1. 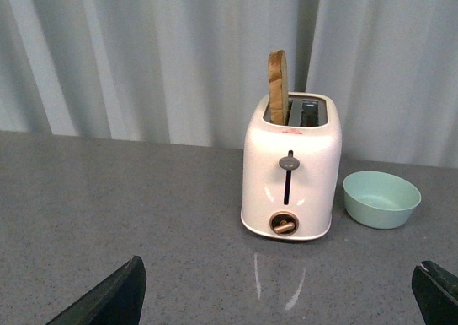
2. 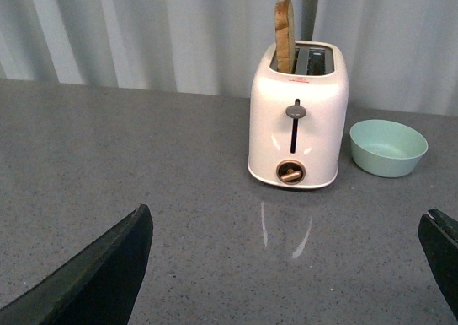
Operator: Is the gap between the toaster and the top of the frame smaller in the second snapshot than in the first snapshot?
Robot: Yes
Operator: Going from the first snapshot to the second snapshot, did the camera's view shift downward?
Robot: Yes
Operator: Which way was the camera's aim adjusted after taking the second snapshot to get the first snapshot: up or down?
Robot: Up
